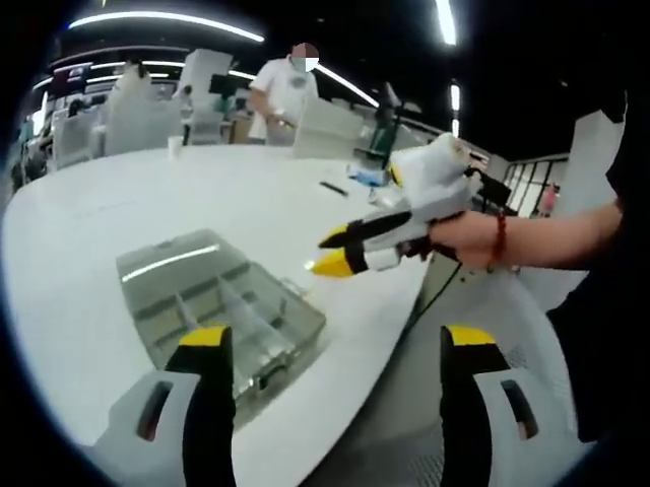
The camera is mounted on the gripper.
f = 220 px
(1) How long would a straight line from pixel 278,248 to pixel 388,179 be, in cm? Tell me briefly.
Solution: Pixel 388,179 lies at a distance from pixel 278,248 of about 96.4 cm.
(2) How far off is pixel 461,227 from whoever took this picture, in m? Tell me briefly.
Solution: Looking through the camera, pixel 461,227 is about 0.184 m away.
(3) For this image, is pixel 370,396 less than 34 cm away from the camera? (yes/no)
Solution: Yes
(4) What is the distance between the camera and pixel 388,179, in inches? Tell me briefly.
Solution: The estimated depth of pixel 388,179 from the camera is 46.1 in.
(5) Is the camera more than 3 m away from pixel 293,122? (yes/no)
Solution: No
